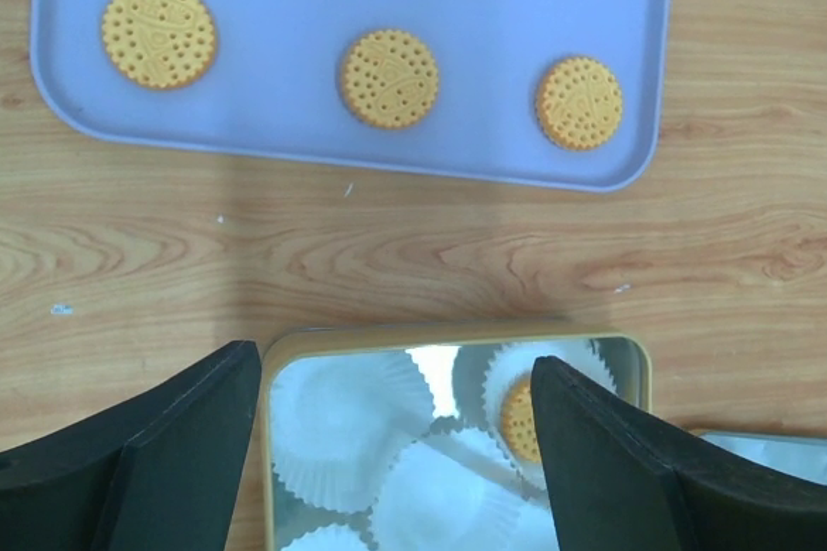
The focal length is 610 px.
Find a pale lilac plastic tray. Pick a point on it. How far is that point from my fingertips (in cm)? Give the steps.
Where the fingertips would meet: pixel (392, 362), depth ≈ 14.9 cm
Pale lilac plastic tray: pixel (511, 4), depth ≈ 31.7 cm
Forward = object depth − fingertip depth = 31.7 − 14.9 = 16.8 cm
Right of the fingertips ≈ 6.1 cm
Down from the fingertips ≈ -16.5 cm
Straight-line distance = √(forward² + right² + down²) = √(16.8² + 6.1² + (-16.5)²) = 24.3 cm
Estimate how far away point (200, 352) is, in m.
0.295
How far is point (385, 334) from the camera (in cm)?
29.3
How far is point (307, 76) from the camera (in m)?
0.295
